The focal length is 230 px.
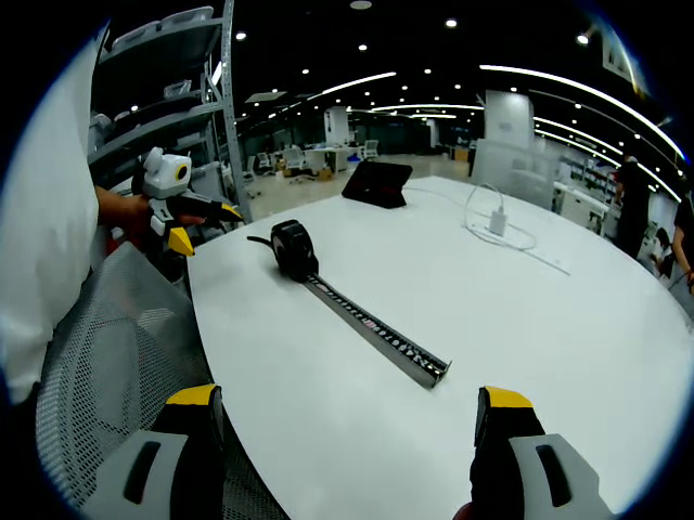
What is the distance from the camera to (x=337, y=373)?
8.36 inches

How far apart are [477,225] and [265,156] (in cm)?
568.9

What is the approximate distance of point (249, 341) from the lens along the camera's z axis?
0.26m

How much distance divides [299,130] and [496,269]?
6.32m

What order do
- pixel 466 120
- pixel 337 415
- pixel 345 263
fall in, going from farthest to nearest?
pixel 466 120
pixel 345 263
pixel 337 415

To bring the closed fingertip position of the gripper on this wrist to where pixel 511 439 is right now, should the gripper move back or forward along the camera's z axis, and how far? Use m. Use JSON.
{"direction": "back", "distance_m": 0.073}

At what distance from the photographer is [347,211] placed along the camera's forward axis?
24.44 inches

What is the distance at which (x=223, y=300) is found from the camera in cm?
33.7

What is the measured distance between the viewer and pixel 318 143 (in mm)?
5090

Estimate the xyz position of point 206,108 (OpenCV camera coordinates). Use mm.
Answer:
(-650, -753, 677)

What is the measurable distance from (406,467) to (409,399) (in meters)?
0.07

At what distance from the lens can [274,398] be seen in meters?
0.19

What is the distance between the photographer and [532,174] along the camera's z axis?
2.567ft

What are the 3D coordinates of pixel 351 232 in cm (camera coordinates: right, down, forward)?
(0.3, -9.4, 49.8)

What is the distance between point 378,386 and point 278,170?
224.21 inches

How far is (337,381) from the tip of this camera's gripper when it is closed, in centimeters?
9.0

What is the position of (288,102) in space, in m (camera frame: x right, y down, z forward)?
(-1.582, -4.461, 4.531)

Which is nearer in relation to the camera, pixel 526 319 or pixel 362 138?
pixel 526 319

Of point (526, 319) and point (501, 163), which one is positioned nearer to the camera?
point (526, 319)

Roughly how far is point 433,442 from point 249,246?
0.51 meters

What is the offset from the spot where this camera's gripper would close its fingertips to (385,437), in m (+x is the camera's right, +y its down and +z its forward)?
(0.025, 0.073, 0.029)

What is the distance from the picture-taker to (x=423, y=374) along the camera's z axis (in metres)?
0.20

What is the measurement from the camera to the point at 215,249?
511mm

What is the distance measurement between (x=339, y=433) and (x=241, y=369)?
13.1cm

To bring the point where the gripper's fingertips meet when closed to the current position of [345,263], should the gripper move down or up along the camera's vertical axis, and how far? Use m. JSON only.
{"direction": "up", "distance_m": 0.081}

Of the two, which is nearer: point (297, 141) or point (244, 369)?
point (244, 369)

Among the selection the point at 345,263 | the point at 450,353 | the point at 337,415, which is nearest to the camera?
the point at 337,415
